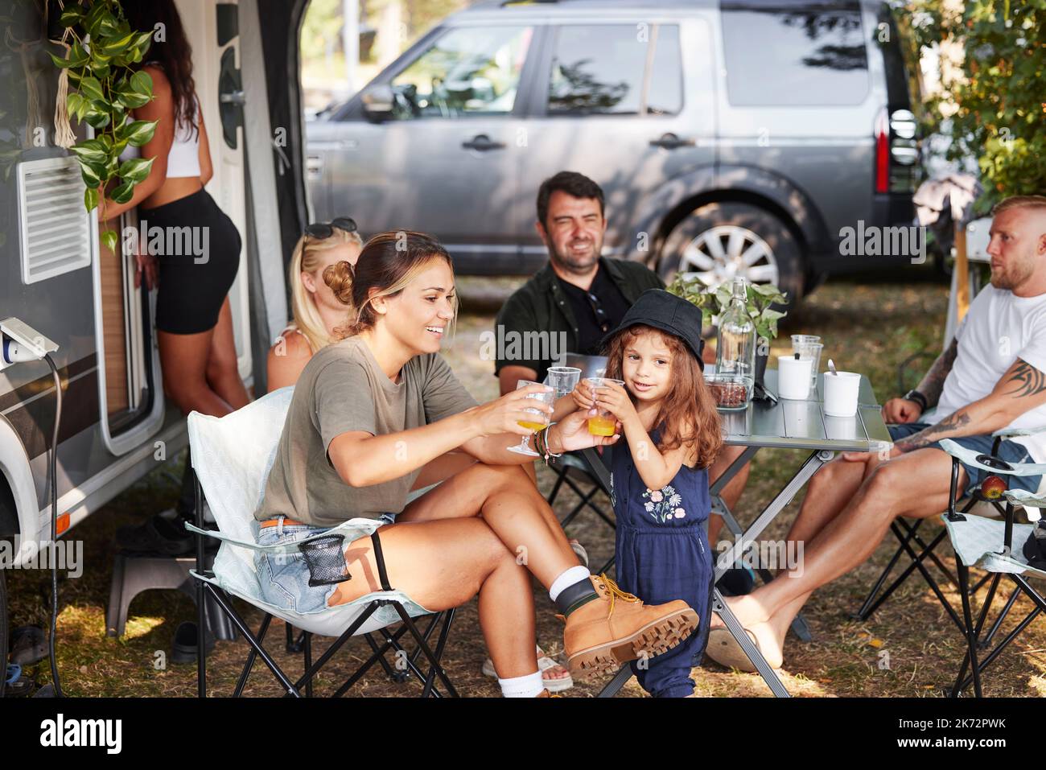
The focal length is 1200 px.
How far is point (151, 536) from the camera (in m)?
3.617
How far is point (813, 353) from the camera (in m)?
3.414
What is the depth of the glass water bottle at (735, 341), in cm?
336.3
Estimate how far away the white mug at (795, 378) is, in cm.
339.5
